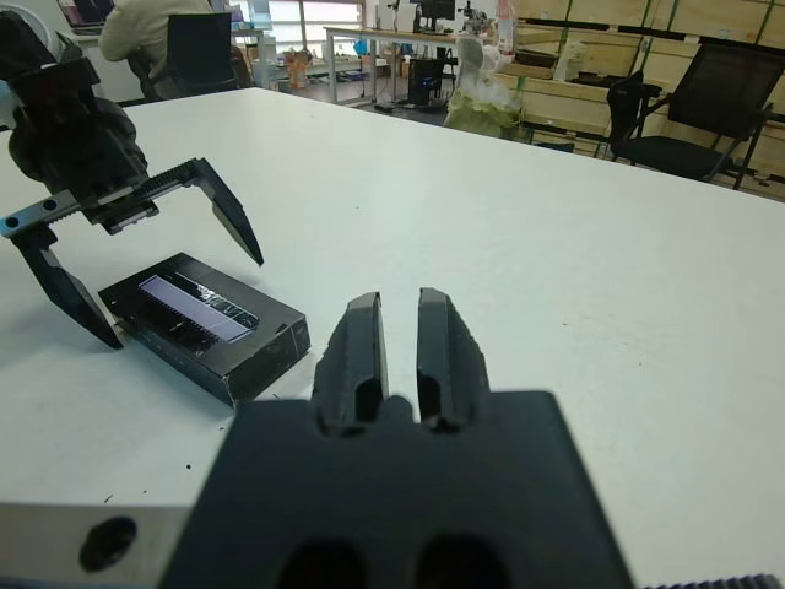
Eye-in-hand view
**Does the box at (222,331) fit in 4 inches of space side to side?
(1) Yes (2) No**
1

